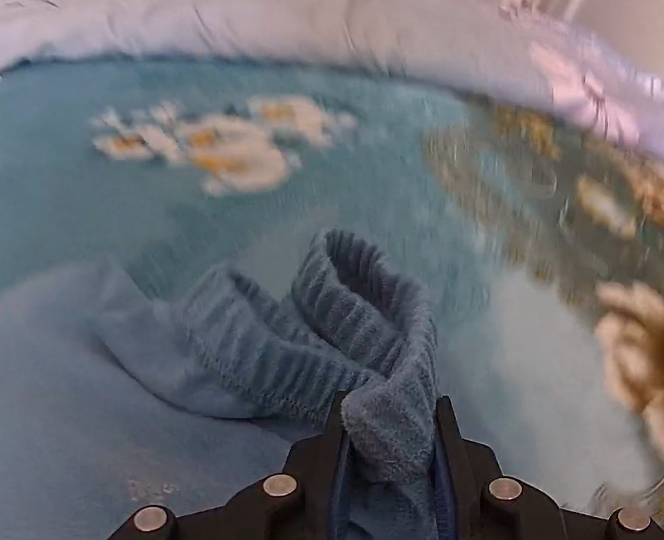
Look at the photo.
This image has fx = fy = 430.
farther item, pixel (184, 537) vs the light-blue fleece trousers at pixel (103, 395) - The light-blue fleece trousers at pixel (103, 395)
pixel (557, 330) distance from viewpoint - 9 inches
depth to pixel (549, 78) - 18 inches
